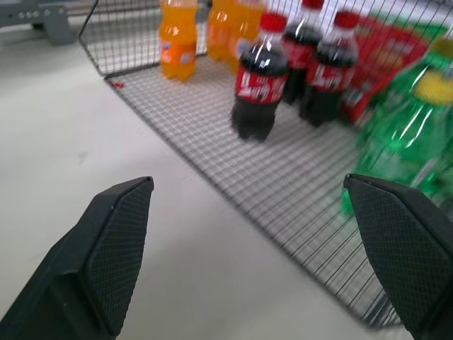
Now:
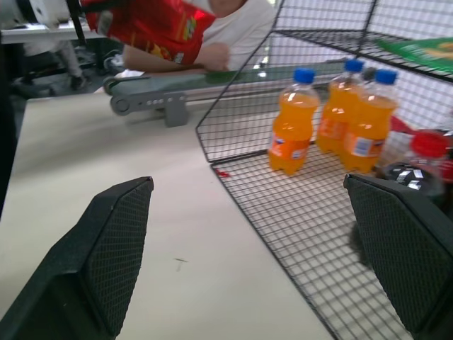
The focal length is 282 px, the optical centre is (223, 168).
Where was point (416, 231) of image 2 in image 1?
on the gripper
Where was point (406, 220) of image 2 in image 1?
on the gripper
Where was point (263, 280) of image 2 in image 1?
[160, 161]
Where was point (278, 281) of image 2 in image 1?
[173, 160]
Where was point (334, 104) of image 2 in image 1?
[217, 9]
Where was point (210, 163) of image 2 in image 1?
[104, 77]
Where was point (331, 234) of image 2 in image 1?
[219, 123]
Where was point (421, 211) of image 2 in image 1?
on the gripper
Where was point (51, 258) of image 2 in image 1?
on the gripper
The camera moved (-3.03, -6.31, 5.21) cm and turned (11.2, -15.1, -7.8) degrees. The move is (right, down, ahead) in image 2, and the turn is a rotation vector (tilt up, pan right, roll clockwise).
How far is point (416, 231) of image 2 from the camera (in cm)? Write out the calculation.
In image 1: it moves with the camera, so can't triangulate
Depth ≈ 6.6 cm
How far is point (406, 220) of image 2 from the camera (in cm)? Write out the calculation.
In image 1: it moves with the camera, so can't triangulate
Depth ≈ 6.9 cm
